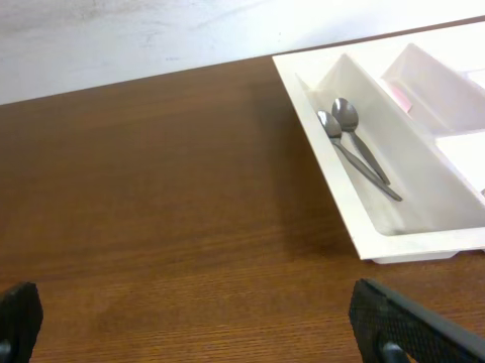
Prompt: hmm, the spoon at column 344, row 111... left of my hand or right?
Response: right

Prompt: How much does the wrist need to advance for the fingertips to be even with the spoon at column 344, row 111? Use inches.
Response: roughly 11.9 inches

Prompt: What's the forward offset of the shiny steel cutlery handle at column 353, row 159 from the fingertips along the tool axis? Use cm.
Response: roughly 24.4 centimeters

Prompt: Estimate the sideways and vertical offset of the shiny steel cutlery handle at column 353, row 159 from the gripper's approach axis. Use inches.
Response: 6.3 inches right, 2.2 inches down

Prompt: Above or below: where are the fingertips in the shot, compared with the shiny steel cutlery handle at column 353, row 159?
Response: below

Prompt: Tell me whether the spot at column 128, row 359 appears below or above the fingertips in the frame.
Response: below

